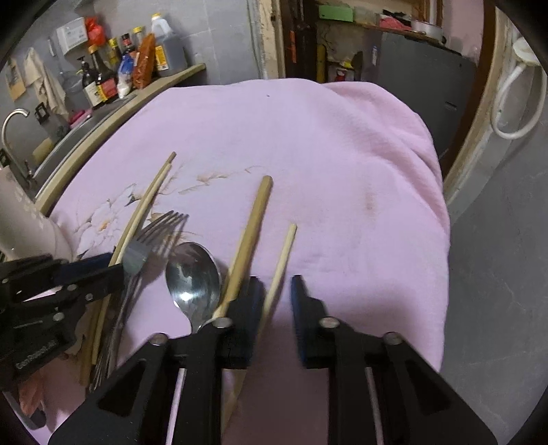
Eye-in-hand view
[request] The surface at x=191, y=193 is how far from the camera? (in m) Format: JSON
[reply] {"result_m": 0.167}
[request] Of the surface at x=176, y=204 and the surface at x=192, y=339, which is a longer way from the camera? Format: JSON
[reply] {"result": "surface at x=176, y=204"}
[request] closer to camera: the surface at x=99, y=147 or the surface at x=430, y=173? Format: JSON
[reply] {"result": "surface at x=430, y=173"}
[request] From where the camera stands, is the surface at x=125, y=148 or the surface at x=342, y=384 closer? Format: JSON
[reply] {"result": "surface at x=342, y=384"}
